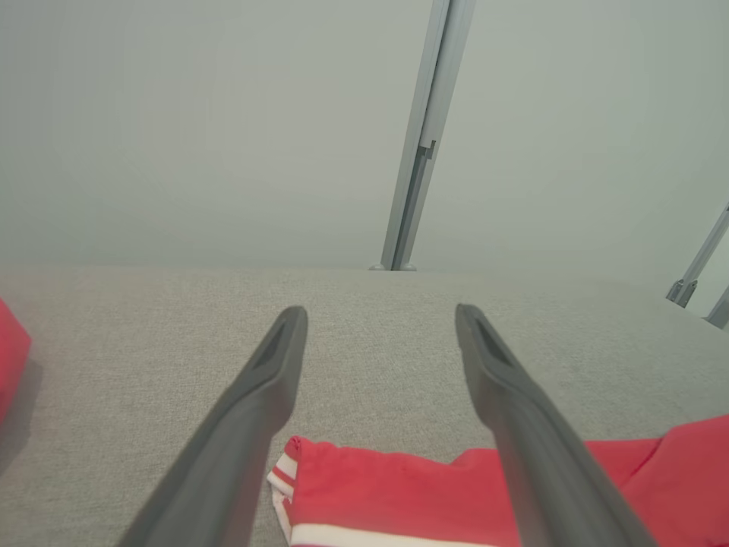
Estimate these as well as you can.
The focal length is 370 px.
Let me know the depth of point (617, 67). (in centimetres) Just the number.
71.9
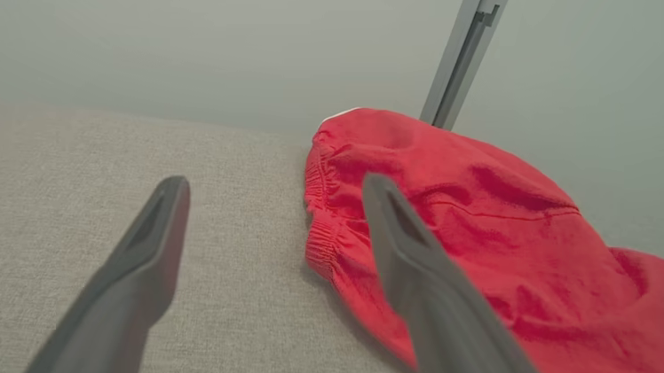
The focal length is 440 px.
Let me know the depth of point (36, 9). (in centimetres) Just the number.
55.8
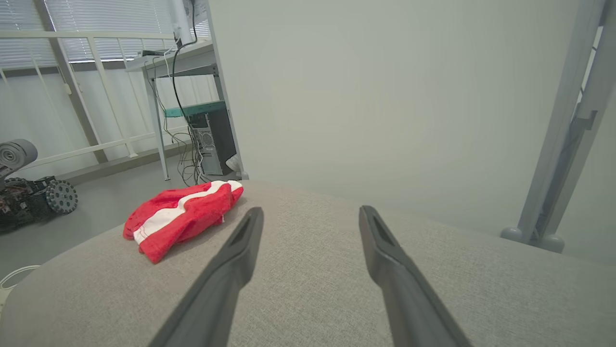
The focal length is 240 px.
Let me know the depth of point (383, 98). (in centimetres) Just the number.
58.9
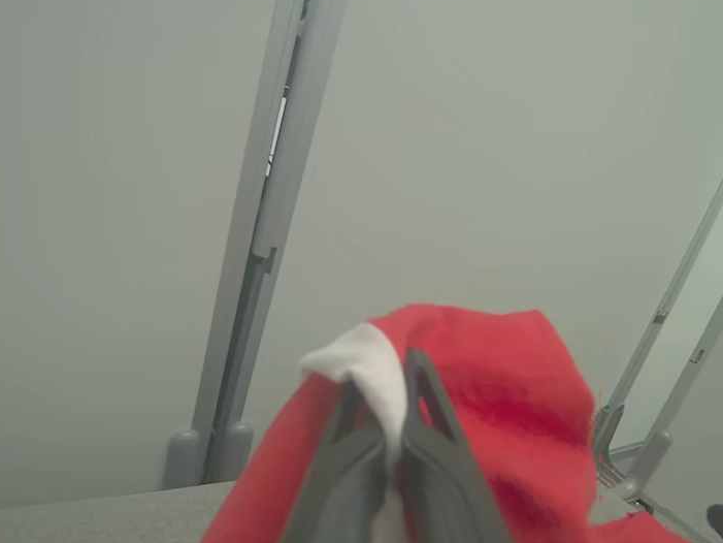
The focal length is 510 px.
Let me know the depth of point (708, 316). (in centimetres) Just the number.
103.7
